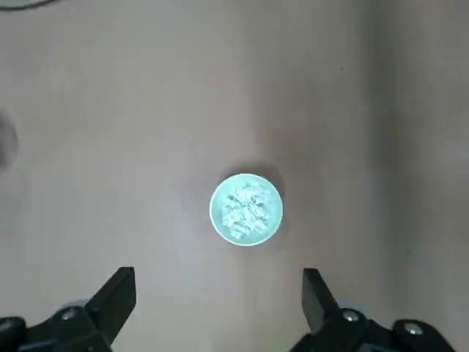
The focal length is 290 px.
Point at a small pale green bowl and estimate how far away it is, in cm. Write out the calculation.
Pixel: (274, 205)
Edge pixels: (209, 210), (282, 210)
Size in pixels = 282 - 209 = 73 px
Actual size ~ 13.7 cm
Depth = focal length * actual size / size in pixels = 290 * 13.7 / 73 = 54.4 cm
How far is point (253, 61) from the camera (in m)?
0.554
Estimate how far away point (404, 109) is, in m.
0.558
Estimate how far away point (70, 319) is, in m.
0.093
